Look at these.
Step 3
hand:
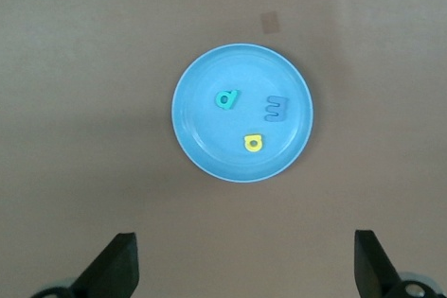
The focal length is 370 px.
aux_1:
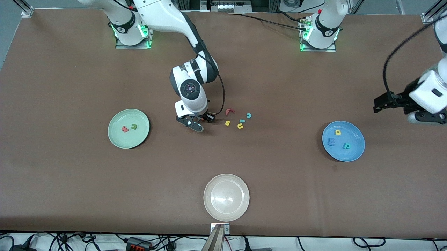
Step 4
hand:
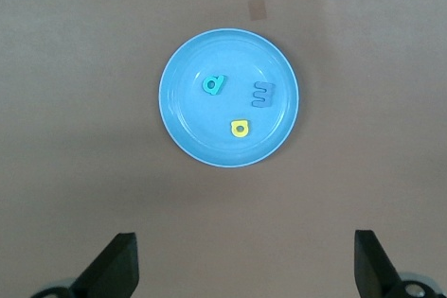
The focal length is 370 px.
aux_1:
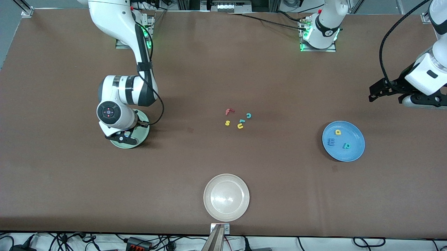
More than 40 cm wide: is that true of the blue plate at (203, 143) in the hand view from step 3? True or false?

False

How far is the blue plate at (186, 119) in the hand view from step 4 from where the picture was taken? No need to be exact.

54 cm, roughly.

